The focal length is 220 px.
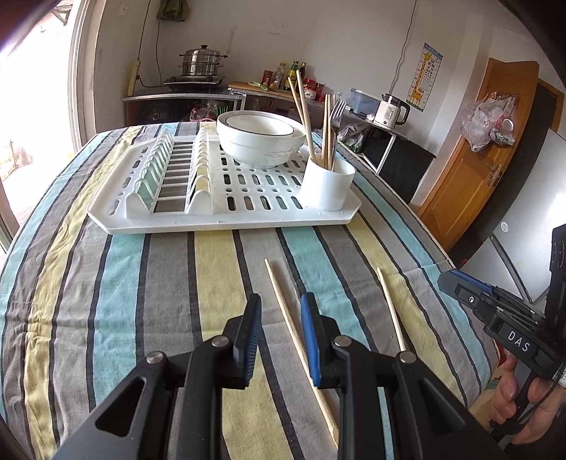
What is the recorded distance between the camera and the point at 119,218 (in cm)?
20.3

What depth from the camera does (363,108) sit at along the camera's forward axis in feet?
4.13

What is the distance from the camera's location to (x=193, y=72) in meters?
0.92

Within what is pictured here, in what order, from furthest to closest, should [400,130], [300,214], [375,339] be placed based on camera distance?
[400,130] > [300,214] > [375,339]

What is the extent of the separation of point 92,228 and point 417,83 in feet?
7.30

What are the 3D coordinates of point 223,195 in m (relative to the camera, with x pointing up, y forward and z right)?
(0.064, 0.281, -0.075)

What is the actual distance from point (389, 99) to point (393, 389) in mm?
1526

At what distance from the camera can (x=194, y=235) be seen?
9.01 inches

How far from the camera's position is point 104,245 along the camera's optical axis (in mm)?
187

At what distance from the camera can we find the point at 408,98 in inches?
52.56

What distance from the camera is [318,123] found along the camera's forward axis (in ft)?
4.98

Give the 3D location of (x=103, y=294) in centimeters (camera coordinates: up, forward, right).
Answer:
(-4.9, 15.2, -16.6)

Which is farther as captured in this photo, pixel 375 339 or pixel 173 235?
pixel 173 235

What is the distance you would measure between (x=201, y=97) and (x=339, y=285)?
1.21 metres

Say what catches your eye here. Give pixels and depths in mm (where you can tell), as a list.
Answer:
- drying rack (219,215): 248 mm
- white utensil cup (327,184): 270 mm
- fork (337,113)

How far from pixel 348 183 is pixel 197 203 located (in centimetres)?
19.3

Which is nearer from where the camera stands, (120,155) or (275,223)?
(275,223)

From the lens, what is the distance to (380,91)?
1316mm
